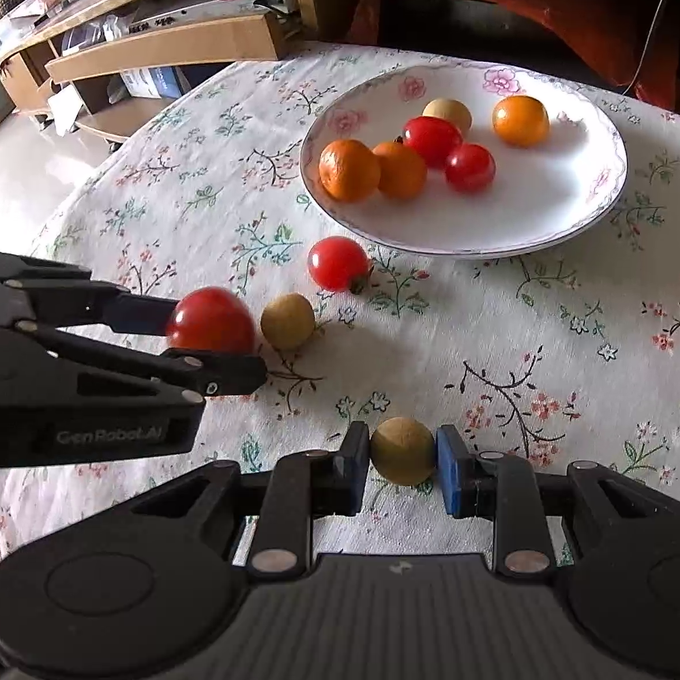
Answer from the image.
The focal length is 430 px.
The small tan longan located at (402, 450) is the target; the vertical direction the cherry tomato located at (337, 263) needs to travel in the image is down.
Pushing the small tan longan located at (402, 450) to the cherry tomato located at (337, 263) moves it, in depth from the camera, farther
